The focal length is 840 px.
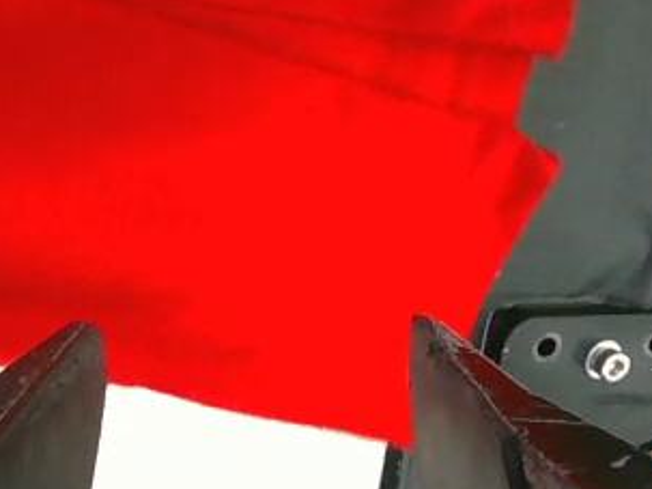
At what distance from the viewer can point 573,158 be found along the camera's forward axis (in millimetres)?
253

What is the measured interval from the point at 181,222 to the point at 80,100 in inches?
1.61

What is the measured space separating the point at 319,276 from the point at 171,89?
0.067 m

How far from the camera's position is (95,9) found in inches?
7.66

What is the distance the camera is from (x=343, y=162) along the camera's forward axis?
0.228m

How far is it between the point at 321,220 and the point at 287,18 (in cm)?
5.5

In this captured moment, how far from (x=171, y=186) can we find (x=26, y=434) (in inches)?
4.85

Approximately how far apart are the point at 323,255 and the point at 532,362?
0.080 metres

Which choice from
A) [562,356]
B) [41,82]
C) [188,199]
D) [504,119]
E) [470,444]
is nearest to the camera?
[470,444]

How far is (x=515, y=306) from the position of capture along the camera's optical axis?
26.3 cm

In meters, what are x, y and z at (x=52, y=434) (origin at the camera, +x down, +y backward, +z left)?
(0.025, -0.108, 0.036)

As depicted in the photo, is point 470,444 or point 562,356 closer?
point 470,444

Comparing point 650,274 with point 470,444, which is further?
point 650,274

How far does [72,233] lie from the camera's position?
20.9 centimetres

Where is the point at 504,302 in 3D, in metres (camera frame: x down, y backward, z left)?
(0.018, -0.261, -0.053)

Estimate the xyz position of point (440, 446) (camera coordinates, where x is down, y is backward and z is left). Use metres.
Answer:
(0.029, -0.122, -0.016)

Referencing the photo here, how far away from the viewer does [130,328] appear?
0.222 m

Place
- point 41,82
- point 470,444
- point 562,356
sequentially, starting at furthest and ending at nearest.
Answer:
point 562,356, point 41,82, point 470,444

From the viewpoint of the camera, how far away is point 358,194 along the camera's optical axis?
23.2cm

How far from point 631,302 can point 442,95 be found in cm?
9.8

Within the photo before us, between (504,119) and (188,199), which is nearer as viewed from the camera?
(188,199)

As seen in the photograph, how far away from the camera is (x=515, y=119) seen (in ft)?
0.793

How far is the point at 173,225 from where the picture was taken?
21.7 centimetres
